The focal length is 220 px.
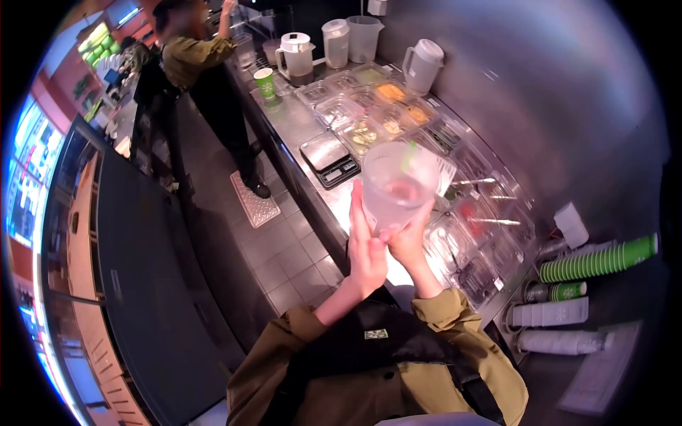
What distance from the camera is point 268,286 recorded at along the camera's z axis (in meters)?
1.39

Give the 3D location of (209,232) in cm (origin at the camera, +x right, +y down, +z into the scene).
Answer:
(-102.7, 13.9, 144.7)

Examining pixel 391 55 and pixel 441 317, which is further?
pixel 391 55

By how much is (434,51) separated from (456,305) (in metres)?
0.93

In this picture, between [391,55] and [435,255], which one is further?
[391,55]

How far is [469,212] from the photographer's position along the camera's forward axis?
0.73 meters

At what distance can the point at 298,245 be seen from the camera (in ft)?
4.86

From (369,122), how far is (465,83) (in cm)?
59.4

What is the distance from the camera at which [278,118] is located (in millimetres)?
897

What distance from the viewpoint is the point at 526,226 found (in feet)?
2.29

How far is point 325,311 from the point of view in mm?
336

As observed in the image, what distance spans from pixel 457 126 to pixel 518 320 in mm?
866

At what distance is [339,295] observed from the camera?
1.089 ft

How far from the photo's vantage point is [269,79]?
792 mm

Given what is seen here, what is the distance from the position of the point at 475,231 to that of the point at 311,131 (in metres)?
0.76

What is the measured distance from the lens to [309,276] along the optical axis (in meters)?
1.40

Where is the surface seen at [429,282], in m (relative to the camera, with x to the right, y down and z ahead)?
(0.140, 0.113, 0.329)

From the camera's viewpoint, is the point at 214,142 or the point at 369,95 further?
the point at 214,142

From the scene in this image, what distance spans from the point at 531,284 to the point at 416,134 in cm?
82.1

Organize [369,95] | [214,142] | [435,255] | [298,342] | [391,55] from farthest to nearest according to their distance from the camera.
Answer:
1. [214,142]
2. [391,55]
3. [369,95]
4. [435,255]
5. [298,342]

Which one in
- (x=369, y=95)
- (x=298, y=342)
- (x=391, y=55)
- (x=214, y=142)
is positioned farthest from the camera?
(x=214, y=142)

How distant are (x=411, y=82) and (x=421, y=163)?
900 mm

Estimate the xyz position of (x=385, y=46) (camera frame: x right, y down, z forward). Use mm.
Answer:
(248, -1004, 1018)
